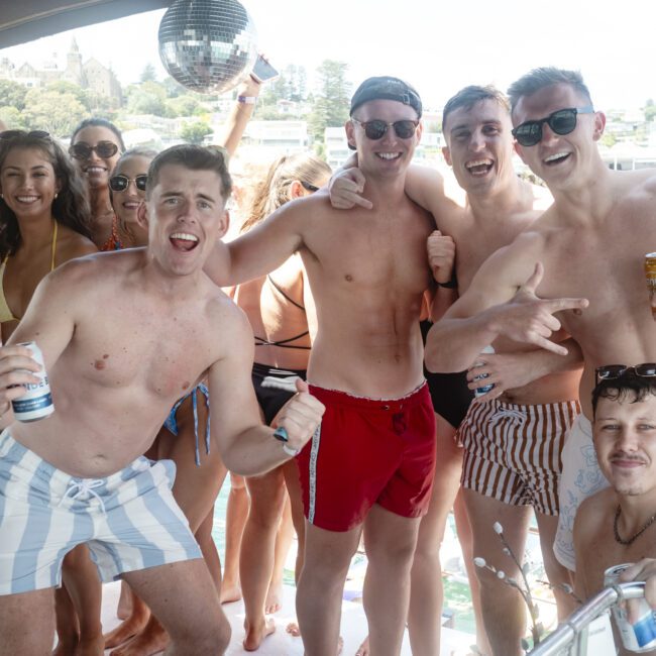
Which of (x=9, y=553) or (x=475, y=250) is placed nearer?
(x=9, y=553)

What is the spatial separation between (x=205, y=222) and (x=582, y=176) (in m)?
1.07

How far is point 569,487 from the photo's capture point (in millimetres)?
2184

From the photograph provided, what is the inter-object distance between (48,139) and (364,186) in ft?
4.07

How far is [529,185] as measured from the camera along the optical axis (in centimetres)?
273

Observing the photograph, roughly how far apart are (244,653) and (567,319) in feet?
6.10

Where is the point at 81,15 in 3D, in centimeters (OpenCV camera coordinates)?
(-137, -173, 424)

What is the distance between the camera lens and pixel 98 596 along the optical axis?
9.22 feet

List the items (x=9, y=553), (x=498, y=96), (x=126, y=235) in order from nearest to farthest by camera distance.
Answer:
(x=9, y=553)
(x=498, y=96)
(x=126, y=235)

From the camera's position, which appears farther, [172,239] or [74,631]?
[74,631]

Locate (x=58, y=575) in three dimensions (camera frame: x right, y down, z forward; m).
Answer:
(-0.74, 0.68, 2.09)

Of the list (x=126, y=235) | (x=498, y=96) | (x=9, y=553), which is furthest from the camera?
(x=126, y=235)

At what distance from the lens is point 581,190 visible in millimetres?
2176

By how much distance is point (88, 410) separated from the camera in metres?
2.14

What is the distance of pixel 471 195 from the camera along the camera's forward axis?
2.56 m

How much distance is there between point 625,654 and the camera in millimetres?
1671

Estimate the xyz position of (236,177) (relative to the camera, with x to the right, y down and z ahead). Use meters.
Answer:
(-0.43, -0.72, 3.63)

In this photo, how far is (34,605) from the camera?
78.2 inches

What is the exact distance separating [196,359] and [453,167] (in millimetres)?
1047

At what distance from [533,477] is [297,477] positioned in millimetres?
999

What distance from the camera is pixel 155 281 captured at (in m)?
2.21

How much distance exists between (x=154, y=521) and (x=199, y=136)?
3411mm

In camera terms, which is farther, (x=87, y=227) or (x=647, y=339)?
(x=87, y=227)
